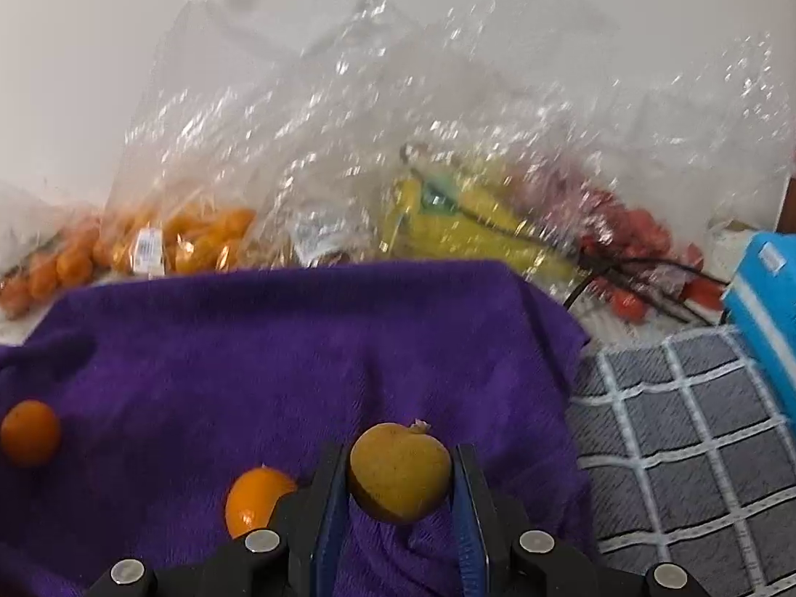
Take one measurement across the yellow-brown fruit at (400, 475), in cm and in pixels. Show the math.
True size ≈ 2.6 cm
Opposite edges: (397, 423), (403, 525)
Apparent size = √((403 - 397)² + (525 - 423)²) = 102 px
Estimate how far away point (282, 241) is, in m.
0.295
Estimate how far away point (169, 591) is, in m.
0.063
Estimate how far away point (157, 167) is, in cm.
31.3
